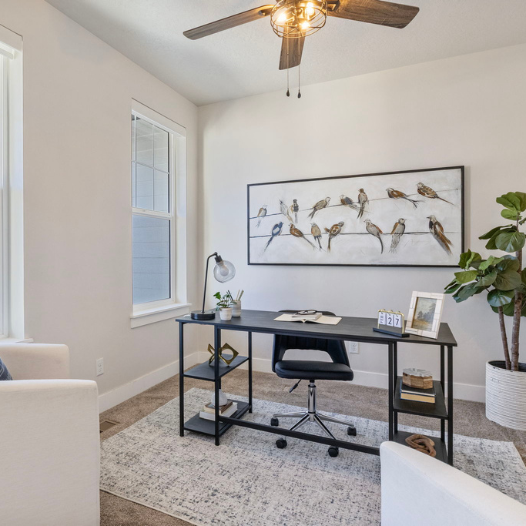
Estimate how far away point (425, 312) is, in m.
1.98
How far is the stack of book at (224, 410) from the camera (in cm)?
258.4
